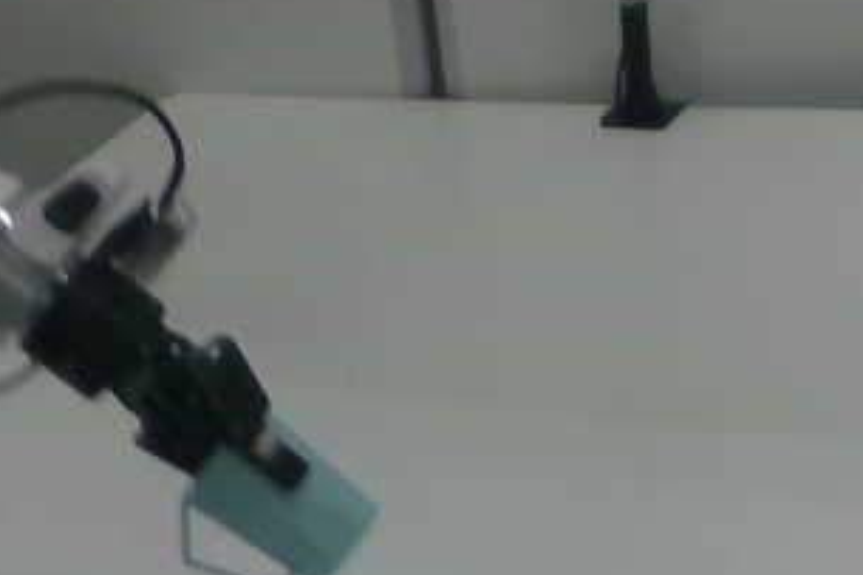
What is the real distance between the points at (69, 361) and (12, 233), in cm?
7.9
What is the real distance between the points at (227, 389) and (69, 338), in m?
0.096
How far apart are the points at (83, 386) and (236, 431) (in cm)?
9.3
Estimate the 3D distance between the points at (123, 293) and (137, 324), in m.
0.021
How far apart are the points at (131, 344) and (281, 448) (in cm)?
10.9
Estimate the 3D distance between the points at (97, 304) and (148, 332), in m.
0.033
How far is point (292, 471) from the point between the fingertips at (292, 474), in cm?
1.0
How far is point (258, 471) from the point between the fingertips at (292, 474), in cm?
2.1
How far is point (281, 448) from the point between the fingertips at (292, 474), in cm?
2.3
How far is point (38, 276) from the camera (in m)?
0.975
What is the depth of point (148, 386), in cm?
100.8
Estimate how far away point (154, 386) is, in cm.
100.6
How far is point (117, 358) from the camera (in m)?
0.994
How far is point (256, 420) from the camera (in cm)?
102.6
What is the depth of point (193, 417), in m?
1.016
